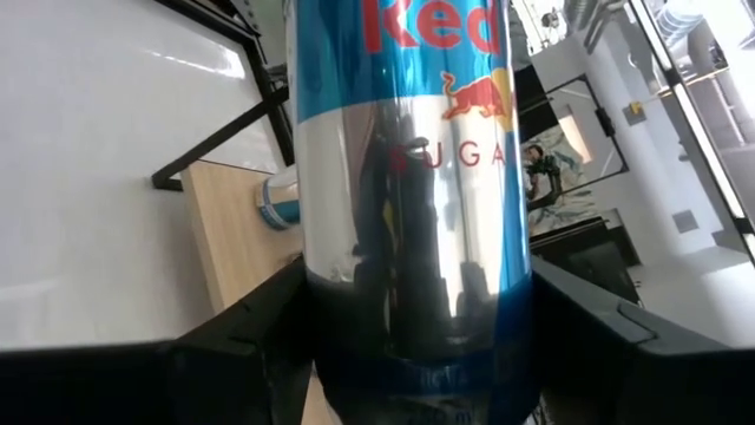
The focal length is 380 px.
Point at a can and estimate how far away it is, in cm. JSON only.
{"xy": [402, 74], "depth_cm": 7.4}
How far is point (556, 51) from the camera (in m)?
2.20
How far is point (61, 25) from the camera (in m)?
0.31
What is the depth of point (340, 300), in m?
0.08
